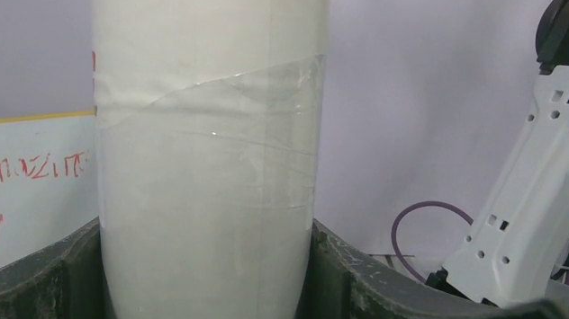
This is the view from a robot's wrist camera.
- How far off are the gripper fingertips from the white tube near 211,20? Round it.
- Approximately 9 cm
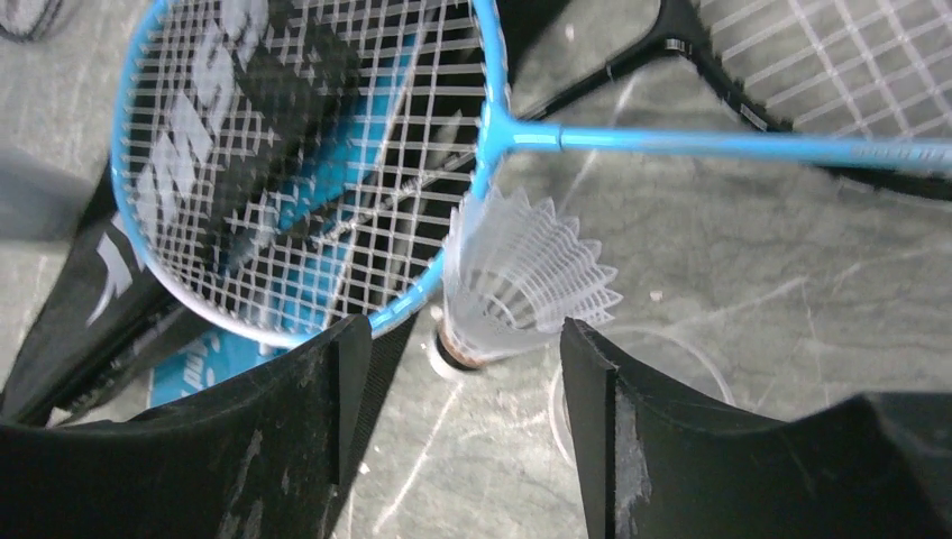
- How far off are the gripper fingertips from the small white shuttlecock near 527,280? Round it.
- Approximately 5 cm
